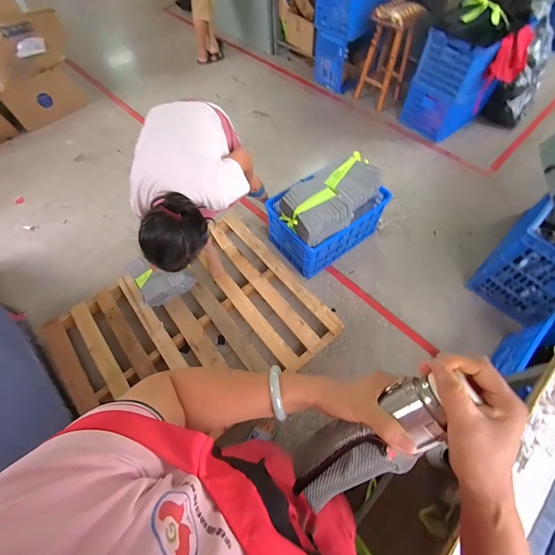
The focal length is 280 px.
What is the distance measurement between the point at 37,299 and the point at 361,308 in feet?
5.944

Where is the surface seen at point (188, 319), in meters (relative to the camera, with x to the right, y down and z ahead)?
(-0.447, 0.212, 1.426)

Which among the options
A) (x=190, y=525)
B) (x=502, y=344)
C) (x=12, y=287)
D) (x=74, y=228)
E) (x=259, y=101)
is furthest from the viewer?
(x=259, y=101)

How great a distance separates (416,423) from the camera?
0.298 metres

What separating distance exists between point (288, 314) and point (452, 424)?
1176mm

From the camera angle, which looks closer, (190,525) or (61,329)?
(190,525)

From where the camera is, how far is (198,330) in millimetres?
1403

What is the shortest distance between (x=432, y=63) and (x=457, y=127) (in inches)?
21.02

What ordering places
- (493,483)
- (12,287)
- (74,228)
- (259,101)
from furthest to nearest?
(259,101) → (74,228) → (12,287) → (493,483)

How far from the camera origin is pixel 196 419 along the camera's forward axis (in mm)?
369

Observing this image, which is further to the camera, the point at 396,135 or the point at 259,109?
the point at 259,109

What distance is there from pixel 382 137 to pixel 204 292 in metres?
1.705

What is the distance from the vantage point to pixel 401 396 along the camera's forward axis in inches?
12.14

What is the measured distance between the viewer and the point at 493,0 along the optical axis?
153.9cm

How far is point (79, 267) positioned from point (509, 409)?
205.2 centimetres

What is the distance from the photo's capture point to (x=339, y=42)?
2140 millimetres

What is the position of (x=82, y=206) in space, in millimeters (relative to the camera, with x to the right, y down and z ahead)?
(-1291, -472, 1884)

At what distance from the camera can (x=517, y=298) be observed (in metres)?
1.362

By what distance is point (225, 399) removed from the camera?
377mm

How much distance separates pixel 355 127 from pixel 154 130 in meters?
1.724

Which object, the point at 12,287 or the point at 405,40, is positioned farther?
the point at 405,40

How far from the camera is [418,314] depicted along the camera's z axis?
1.552 metres

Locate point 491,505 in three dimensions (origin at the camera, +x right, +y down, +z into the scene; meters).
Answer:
(0.186, 0.199, 0.247)
